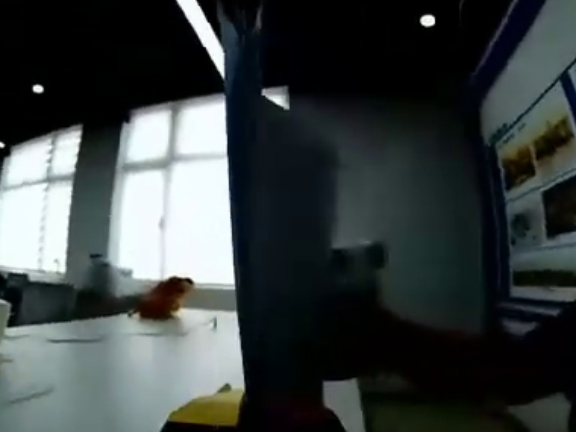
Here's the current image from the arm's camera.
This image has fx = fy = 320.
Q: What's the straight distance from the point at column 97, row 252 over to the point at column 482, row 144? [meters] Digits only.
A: 3.492
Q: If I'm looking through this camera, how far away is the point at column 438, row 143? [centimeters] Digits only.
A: 244.5
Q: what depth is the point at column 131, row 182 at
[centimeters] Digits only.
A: 281.7
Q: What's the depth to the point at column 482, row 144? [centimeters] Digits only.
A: 213.9
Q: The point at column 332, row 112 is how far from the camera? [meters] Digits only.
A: 2.616
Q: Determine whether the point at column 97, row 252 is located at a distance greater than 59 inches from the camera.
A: yes
